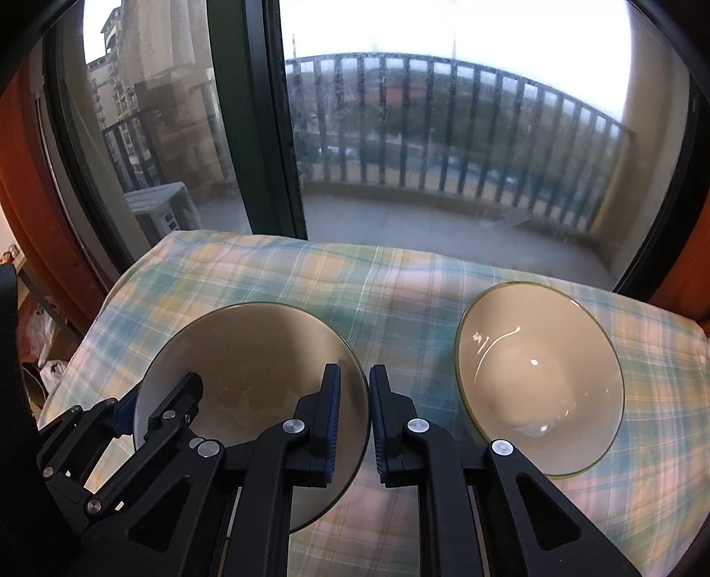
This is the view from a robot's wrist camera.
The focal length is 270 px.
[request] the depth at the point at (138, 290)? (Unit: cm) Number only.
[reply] 25.7
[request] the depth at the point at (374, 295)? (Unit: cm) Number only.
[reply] 23.9
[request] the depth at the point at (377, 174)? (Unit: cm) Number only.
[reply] 40.4
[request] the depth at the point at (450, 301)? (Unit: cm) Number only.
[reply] 23.2
